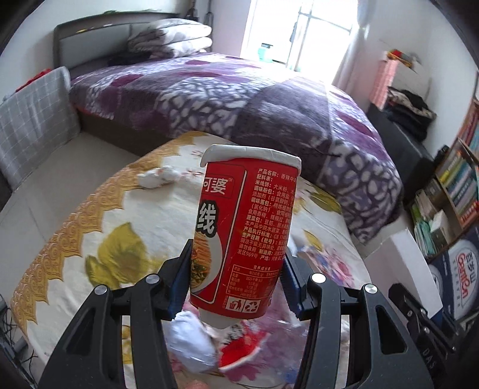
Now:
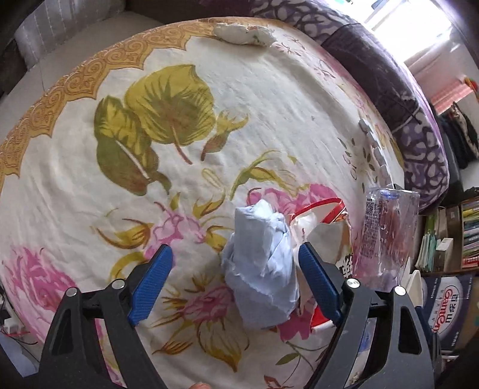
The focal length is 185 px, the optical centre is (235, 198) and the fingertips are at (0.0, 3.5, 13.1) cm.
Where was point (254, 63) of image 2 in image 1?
[167, 204]
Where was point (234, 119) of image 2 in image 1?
[160, 258]
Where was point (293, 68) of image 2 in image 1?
[197, 192]
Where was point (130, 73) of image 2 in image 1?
[95, 236]
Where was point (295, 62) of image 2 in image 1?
[198, 185]
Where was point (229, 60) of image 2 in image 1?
[151, 209]
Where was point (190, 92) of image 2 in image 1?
[132, 245]
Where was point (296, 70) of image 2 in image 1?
[199, 193]
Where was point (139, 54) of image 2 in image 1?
[96, 218]
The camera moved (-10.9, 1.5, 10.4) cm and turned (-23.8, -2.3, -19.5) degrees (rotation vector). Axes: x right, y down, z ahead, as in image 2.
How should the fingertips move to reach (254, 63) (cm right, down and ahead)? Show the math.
Match in image 1: (167, 204)
Lens distortion: too large to triangulate
Depth by eye ~ 18.9 cm
Right of the camera ~ 2.3 cm
Down from the camera ~ -17.1 cm
Offset = (right, down, depth) - fingertips = (2.3, -17.1, 18.9) - (0.0, 3.5, 13.1) = (2.3, -20.6, 5.8) cm
Between the fingers? no
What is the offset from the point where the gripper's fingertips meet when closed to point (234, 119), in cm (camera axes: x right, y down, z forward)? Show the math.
Match in image 1: (160, 258)
Lens distortion: too large to triangulate
Depth by eye ~ 16.1 cm
Right of the camera ~ -0.2 cm
Down from the camera ~ -7.3 cm
Offset = (right, down, depth) - fingertips = (-0.2, -7.3, 16.1) - (0.0, 3.5, 13.1) = (-0.2, -10.8, 3.0) cm
Between the fingers? no
